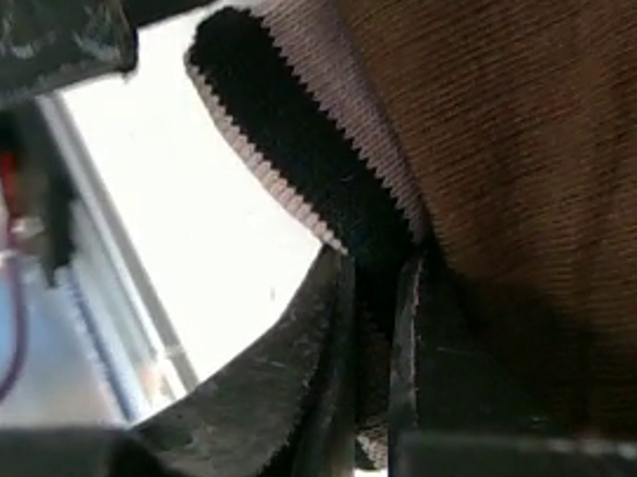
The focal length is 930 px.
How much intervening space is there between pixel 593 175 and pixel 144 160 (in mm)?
214

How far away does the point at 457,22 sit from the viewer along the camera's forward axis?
121 mm

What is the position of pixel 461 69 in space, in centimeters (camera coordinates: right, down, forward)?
(1.9, -2.3, 12.2)

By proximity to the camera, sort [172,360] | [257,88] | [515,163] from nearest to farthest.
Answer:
1. [515,163]
2. [257,88]
3. [172,360]

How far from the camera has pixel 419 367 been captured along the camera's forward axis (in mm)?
93

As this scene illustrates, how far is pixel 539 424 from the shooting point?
0.079 meters

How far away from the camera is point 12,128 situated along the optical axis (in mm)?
445

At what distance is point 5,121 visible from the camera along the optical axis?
0.450m

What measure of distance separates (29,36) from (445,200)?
0.195 ft

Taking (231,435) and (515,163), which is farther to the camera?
(515,163)

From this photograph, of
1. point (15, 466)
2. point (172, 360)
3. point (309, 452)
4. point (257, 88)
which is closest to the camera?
point (15, 466)

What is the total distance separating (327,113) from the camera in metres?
0.139

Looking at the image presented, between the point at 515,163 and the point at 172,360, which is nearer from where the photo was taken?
the point at 515,163

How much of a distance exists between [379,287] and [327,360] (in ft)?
0.084

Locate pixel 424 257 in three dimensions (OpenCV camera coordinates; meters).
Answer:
(0.016, 0.003, 0.135)

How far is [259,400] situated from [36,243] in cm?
38.0

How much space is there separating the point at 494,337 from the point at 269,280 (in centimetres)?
10.8

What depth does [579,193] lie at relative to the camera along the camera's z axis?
0.366 ft

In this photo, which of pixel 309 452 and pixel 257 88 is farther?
pixel 257 88

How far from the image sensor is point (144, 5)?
16.5 cm

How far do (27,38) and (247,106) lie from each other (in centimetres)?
3.4

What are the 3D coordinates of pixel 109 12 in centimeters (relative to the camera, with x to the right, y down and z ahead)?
(-2.7, -3.0, 12.2)

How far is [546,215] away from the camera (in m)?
0.118
